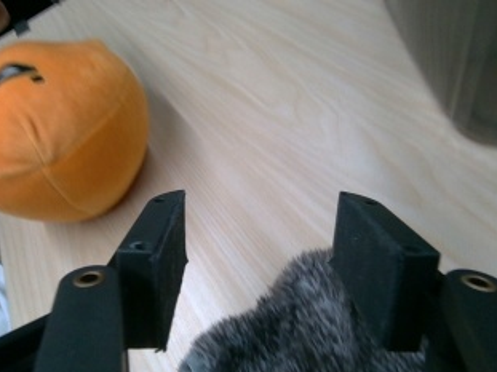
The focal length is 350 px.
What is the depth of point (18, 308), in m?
0.227
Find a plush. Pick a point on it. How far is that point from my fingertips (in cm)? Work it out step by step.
Where the fingertips would meet: pixel (254, 211), depth ~ 11.2 cm
Plush: pixel (47, 138), depth ~ 17.9 cm
Ahead = object depth - fingertip depth = 17.9 - 11.2 = 6.7 cm
Right of the fingertips ~ -10.2 cm
Down from the fingertips ~ -3.4 cm
Total distance = sqrt(ahead**2 + right**2 + down**2) = sqrt(6.7**2 + (-10.2)**2 + (-3.4)**2) = 12.7 cm
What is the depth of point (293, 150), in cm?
23.2
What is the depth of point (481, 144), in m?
0.192
